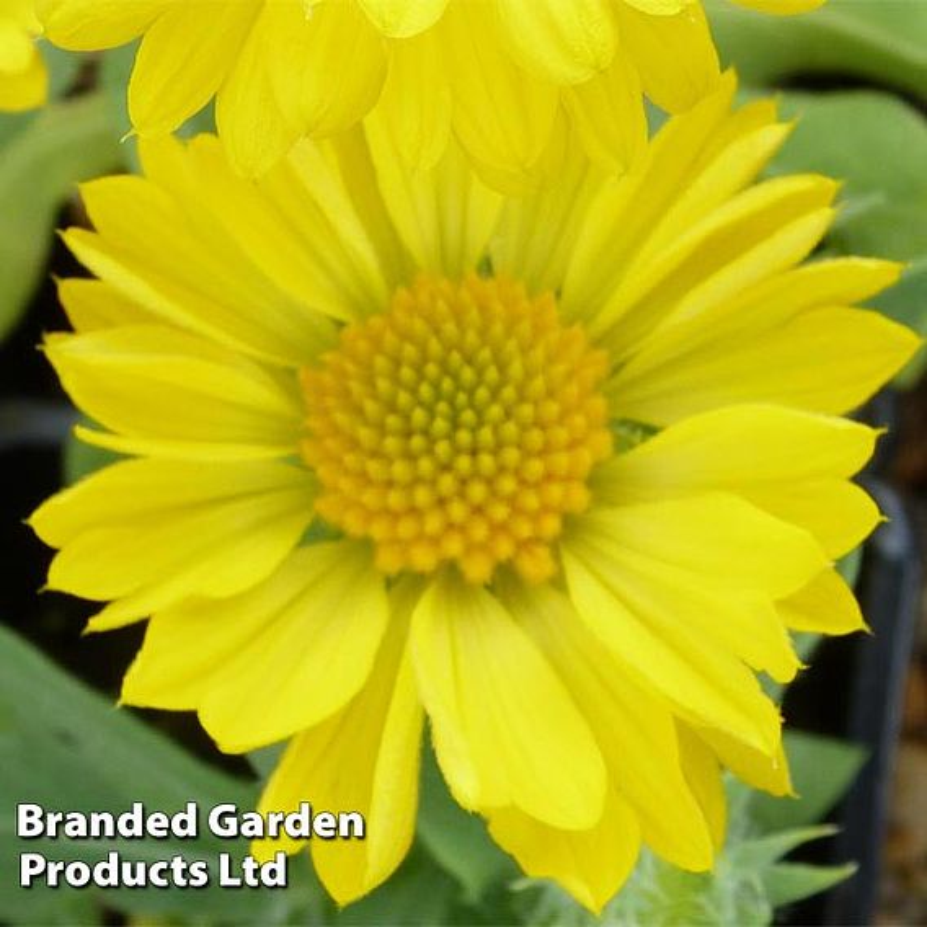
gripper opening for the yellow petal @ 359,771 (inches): 0.5
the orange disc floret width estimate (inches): 1.2
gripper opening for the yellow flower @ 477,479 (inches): 2.9
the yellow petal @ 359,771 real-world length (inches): 1.0
